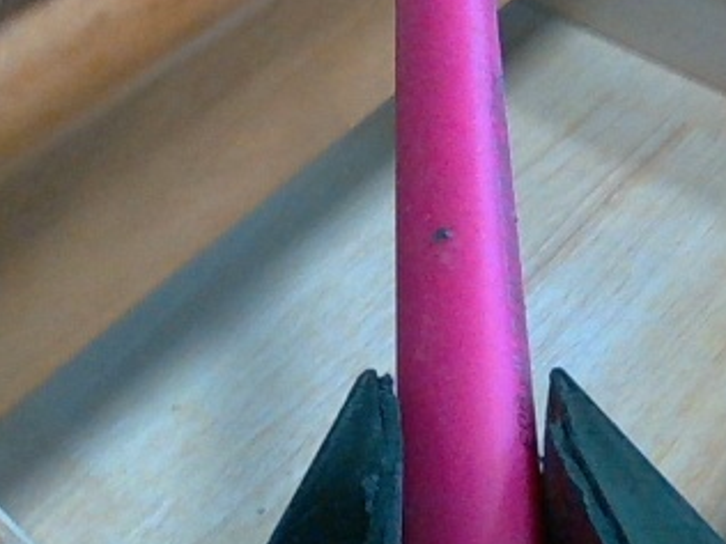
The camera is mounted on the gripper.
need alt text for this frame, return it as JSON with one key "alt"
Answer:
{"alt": "Close-up of a long pink object between two dark gripper jaws, with a light wooden surface behind it"}
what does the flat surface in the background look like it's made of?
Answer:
It looks like pale wood, with visible grain.
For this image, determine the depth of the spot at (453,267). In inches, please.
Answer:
about 4.0 in
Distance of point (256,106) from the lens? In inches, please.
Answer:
about 8.2 in
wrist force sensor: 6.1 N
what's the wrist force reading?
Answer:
The wrist force sensor reads 6.1 N.
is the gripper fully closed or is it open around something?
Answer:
It's partly open, with its jaws on either side of a pink rod-like object.
